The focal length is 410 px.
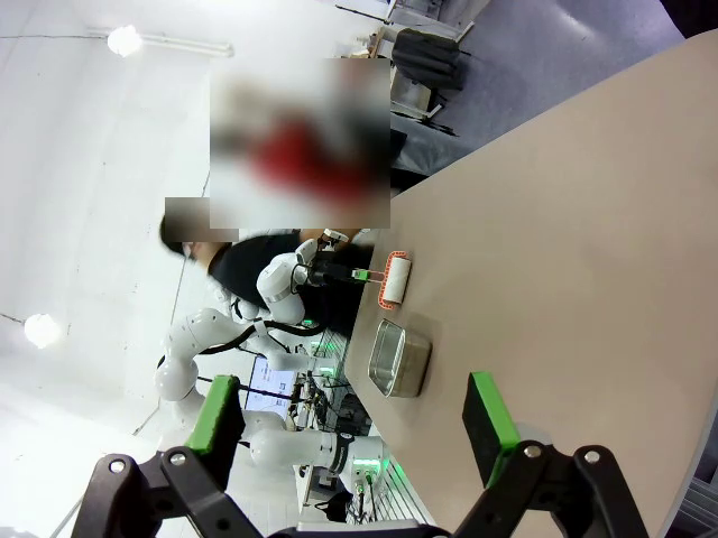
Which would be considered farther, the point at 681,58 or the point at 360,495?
the point at 360,495

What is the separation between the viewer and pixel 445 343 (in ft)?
2.136

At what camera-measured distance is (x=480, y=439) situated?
0.113 meters

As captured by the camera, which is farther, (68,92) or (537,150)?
(68,92)

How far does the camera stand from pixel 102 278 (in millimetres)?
4084

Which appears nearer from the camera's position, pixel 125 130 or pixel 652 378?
pixel 652 378

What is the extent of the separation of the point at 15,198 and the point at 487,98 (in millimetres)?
5299

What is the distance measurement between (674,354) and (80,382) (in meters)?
5.403

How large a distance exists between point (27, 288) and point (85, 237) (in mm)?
1057

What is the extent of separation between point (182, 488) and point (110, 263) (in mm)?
4960

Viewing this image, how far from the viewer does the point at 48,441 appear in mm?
2959

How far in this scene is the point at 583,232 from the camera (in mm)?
386

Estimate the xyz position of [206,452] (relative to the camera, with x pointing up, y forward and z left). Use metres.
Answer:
(-0.049, 0.100, 0.043)

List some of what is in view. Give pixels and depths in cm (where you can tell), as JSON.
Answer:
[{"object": "pan", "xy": [401, 356]}, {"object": "table", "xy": [583, 224], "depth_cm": 38.9}]

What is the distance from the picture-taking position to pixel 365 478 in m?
1.094

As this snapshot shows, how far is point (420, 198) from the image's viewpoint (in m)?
0.988

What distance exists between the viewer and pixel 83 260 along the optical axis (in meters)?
3.992

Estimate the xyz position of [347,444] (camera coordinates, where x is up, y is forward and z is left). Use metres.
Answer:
(-0.505, 1.135, 0.044)
